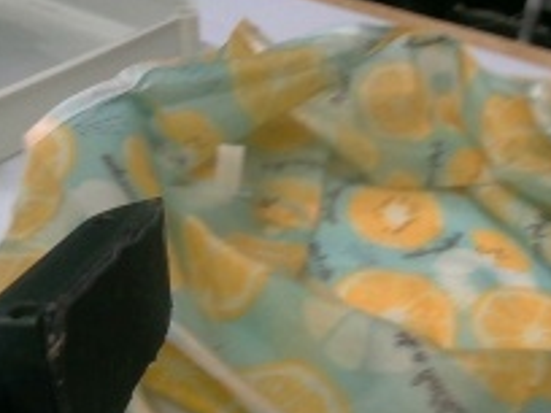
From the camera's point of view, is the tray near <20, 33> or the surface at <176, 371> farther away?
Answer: The tray near <20, 33>
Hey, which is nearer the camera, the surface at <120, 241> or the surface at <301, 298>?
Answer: The surface at <120, 241>
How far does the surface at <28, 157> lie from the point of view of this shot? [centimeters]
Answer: 19.8 centimeters
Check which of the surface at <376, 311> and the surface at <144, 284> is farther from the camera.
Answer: The surface at <376, 311>
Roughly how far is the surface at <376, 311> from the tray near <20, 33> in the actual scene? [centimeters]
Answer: 34.2 centimeters
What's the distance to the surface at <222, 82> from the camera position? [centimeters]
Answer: 25.0 centimeters
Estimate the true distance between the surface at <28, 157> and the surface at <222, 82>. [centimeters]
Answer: 8.6 centimeters
